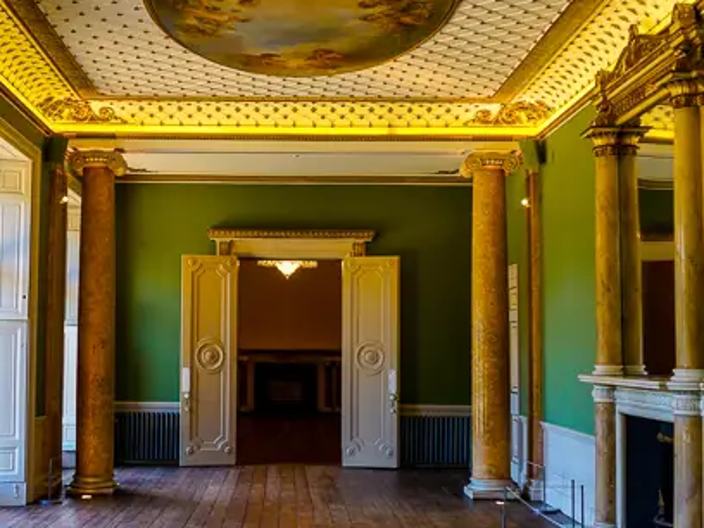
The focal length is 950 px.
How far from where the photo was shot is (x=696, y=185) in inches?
261

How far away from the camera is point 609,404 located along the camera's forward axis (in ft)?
27.1

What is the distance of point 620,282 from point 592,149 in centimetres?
137

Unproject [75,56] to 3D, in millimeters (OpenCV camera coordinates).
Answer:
(-2551, -1913, 8584)

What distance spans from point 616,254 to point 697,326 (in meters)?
1.89

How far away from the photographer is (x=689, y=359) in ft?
21.5

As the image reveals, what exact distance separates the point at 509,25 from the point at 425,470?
7.14 m

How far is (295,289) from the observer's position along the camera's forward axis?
841 inches

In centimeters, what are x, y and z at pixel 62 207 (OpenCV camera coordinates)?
(-335, -65, 1080)

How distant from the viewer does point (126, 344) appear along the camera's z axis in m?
13.4

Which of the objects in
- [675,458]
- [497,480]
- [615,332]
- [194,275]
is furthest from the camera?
[194,275]

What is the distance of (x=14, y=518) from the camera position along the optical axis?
8808 millimetres

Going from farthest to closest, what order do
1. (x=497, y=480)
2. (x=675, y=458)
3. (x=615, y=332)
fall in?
1. (x=497, y=480)
2. (x=615, y=332)
3. (x=675, y=458)

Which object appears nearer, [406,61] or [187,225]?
[406,61]

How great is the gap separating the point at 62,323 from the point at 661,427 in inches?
259

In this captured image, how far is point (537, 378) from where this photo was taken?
10.9 m

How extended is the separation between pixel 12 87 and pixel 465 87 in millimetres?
4479

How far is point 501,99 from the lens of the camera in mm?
10246

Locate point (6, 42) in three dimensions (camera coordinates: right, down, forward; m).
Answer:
(-2.98, -1.91, 7.99)

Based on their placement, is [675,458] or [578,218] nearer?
[675,458]

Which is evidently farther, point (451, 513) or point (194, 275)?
point (194, 275)

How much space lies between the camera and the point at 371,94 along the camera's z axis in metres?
10.0

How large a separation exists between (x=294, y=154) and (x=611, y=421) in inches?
200
